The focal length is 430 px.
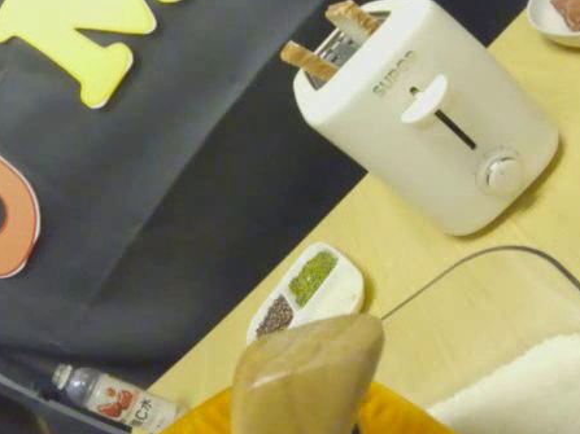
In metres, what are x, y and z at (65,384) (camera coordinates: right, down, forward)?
(-0.283, 0.240, 0.434)

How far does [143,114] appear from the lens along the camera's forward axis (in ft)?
1.928

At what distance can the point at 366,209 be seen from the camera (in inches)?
19.04

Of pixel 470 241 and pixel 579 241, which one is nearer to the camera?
pixel 579 241

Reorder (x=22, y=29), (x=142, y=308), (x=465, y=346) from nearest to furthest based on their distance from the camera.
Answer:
(x=465, y=346) < (x=22, y=29) < (x=142, y=308)

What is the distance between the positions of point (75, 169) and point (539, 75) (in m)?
0.661

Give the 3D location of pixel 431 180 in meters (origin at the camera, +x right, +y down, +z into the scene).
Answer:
(0.093, -0.027, 0.263)

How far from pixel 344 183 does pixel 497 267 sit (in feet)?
1.246

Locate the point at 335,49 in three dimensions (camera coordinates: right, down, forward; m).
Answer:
(0.040, -0.170, 0.346)

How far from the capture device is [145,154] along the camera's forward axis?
612 mm

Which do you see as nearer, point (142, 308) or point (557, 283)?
point (557, 283)

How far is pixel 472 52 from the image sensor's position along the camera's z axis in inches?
8.42

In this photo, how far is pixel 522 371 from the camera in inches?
7.63

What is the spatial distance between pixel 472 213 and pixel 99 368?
2.582ft

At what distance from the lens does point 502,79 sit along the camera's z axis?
22.3cm

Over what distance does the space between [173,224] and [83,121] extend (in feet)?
0.791

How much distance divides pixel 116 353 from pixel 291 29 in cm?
71.7

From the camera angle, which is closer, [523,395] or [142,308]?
[523,395]

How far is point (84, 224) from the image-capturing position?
0.650 metres

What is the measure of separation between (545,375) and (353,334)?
16.8cm

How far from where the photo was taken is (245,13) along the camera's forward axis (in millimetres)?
524

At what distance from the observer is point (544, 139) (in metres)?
0.242

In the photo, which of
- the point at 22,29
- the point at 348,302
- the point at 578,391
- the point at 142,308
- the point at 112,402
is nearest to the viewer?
the point at 578,391
